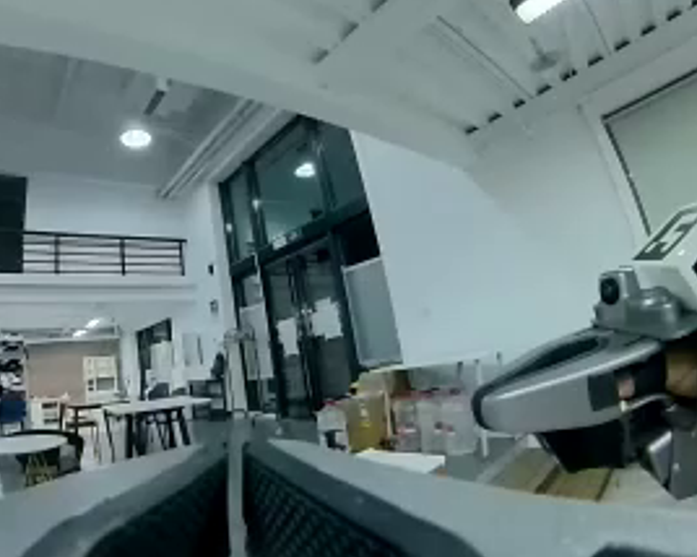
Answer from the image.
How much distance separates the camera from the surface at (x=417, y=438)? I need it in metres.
3.51 m
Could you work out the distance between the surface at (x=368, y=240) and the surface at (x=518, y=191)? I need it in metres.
2.09 m
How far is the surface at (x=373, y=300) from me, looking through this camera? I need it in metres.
5.03 m
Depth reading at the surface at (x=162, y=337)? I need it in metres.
6.93 m
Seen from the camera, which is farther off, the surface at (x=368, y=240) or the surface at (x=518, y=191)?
the surface at (x=368, y=240)
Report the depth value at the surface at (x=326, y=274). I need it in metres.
5.58 m
